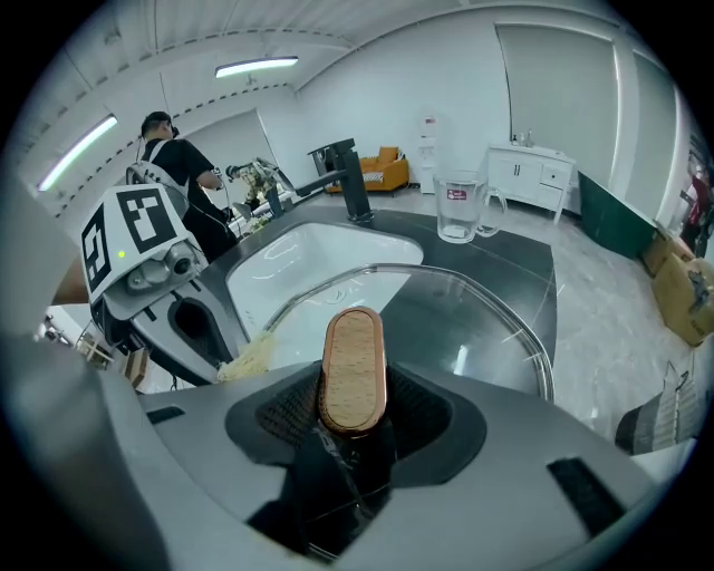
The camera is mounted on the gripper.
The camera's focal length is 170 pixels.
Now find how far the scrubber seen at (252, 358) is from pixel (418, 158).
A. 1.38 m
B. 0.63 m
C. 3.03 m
C.
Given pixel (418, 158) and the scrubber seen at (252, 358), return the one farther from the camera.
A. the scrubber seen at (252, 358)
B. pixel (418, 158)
B.
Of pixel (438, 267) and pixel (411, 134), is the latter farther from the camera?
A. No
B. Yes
B.
